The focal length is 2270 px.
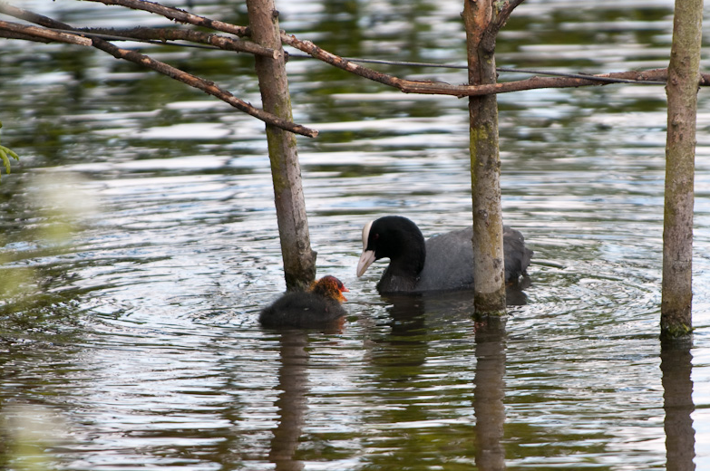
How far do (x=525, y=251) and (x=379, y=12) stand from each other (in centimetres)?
3121

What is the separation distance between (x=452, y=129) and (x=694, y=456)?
65.7 feet

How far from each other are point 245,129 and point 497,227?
16.6 meters

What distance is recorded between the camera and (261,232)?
24228 millimetres

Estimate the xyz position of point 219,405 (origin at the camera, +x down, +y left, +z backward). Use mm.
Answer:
(1109, 881, -14764)

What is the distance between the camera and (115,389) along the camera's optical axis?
1545 centimetres

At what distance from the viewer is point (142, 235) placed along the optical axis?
2397 centimetres

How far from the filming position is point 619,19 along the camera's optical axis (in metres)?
47.8

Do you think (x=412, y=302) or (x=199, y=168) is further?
(x=199, y=168)

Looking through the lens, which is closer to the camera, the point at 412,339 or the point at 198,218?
the point at 412,339

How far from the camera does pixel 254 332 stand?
1809 cm

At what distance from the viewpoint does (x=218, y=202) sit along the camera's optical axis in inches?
1039

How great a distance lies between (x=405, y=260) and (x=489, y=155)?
399 cm

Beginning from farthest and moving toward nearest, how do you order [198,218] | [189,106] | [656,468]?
1. [189,106]
2. [198,218]
3. [656,468]

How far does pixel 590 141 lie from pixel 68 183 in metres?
21.4

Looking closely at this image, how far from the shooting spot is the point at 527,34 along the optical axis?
4504cm

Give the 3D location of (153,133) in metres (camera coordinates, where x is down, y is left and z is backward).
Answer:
(-1.47, 2.90, -32.64)

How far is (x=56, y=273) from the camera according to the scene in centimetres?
2142

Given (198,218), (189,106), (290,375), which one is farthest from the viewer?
(189,106)

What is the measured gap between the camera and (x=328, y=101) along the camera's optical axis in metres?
35.8

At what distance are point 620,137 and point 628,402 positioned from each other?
16300 mm

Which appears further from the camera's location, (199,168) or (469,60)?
(199,168)

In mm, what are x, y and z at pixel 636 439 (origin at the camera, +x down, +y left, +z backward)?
(1191, -1637, -13204)
